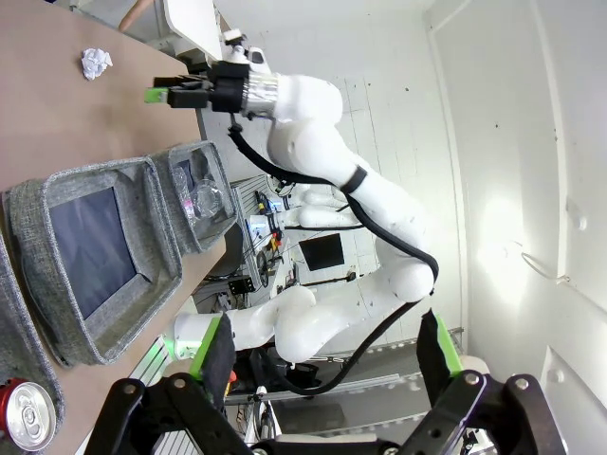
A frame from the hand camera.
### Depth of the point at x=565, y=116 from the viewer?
4.9 ft

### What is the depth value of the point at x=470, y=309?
11.3 ft

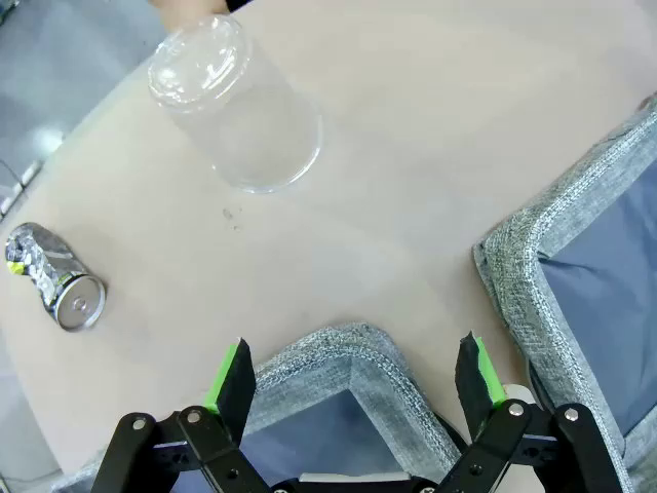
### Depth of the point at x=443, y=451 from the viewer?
0.5 ft

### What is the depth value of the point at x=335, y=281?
0.8 ft

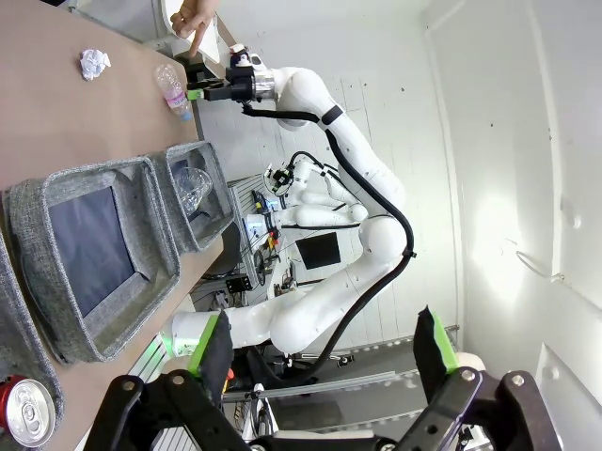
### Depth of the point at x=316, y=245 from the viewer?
9.6 ft

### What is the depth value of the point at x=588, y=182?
4.5 ft

